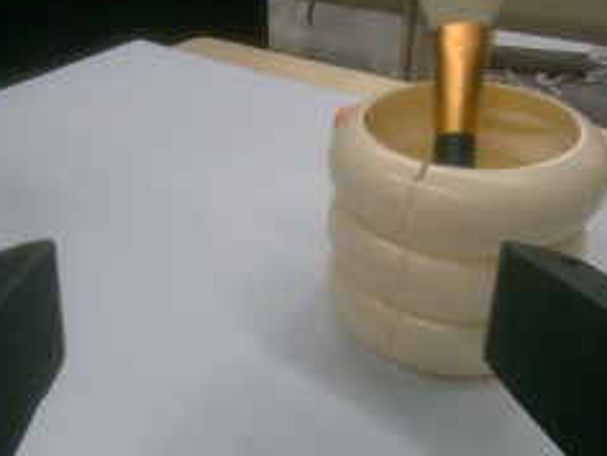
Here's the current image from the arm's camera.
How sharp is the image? Somewhat soft and grainy
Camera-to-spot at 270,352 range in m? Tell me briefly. The depth of the spot at 270,352 is 0.262 metres.
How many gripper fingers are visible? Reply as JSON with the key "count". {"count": 2}
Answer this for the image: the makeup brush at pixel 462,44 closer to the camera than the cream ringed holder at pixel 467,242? no
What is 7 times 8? Seven times eight is 56.
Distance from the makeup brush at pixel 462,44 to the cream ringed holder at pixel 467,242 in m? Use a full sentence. The distance separating the cream ringed holder at pixel 467,242 and the makeup brush at pixel 462,44 is roughly 0.090 metres.
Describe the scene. A cream container with rounded, stacked rings stands on a white surface, with a brush-like item with a gold and black section inside it. Two dark gripper fingers show at the left and right edges. Behind the table are a dark area and some cables on the floor.
